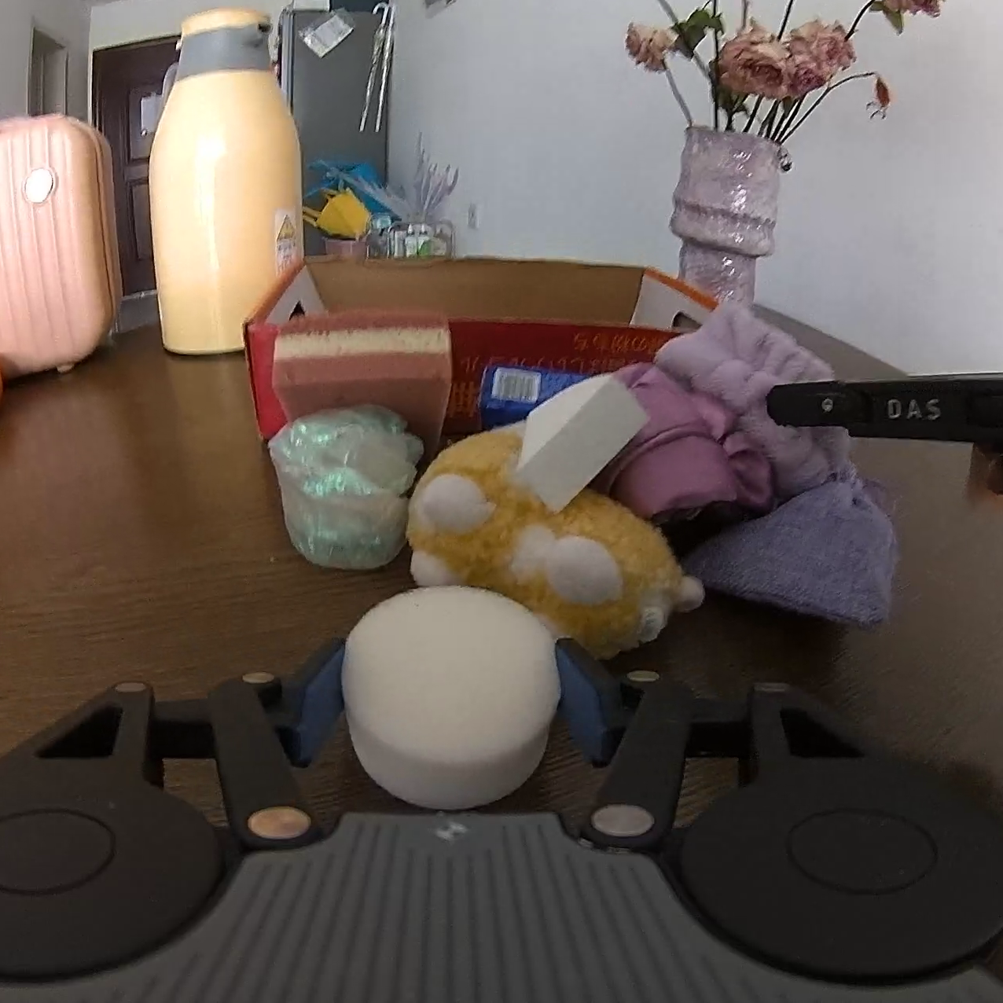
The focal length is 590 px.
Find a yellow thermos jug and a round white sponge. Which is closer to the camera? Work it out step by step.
Yellow thermos jug: at (223, 174), depth ~ 39.6 cm
Round white sponge: at (450, 674), depth ~ 12.5 cm
Depths: 12.5 < 39.6
Closer to the camera: round white sponge
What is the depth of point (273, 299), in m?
0.35
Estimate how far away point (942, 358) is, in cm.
52.7
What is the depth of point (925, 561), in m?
0.25
